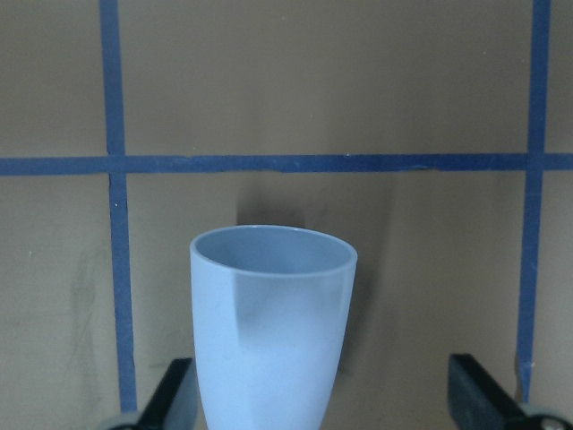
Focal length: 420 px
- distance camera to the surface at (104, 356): 246 mm
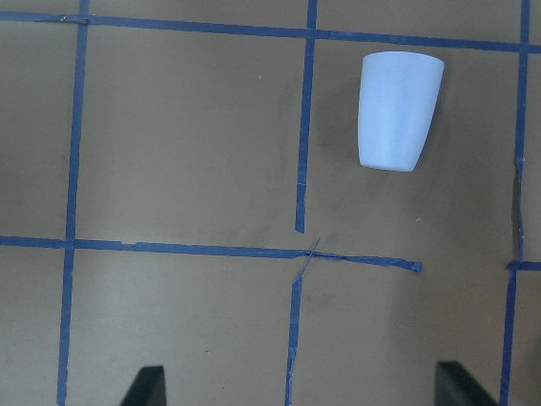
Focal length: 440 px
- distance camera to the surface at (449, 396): 133 mm
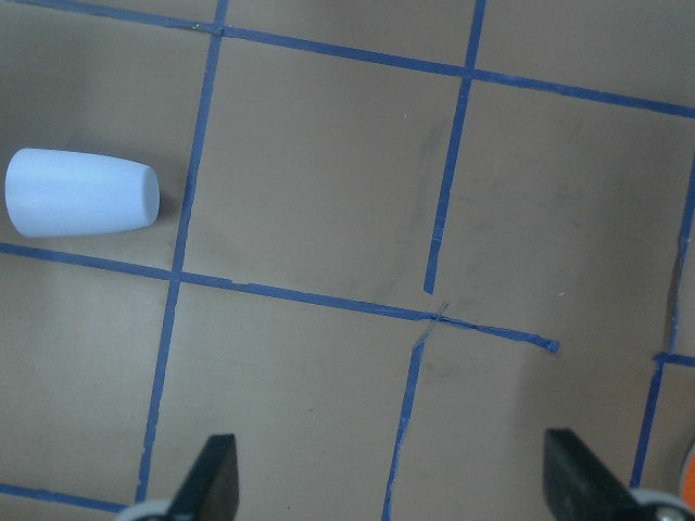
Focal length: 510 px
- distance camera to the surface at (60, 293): 497 mm
